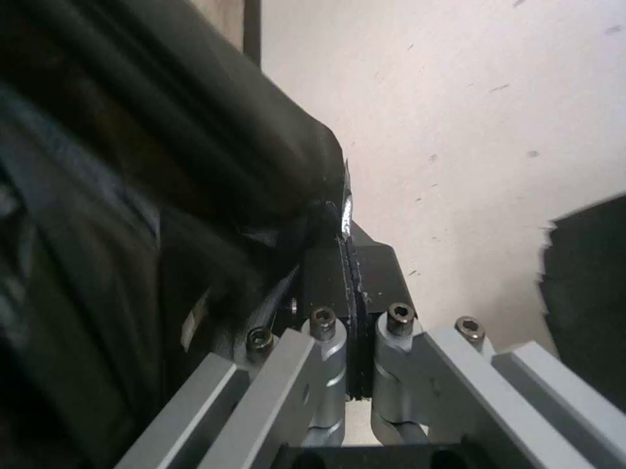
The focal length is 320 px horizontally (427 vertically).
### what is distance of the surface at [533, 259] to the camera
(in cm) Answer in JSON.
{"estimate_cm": 22.4}

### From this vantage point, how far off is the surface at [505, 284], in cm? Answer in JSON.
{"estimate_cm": 23.5}

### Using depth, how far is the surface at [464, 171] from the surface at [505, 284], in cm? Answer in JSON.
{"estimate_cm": 7.9}

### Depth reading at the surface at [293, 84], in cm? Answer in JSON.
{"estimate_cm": 50.0}

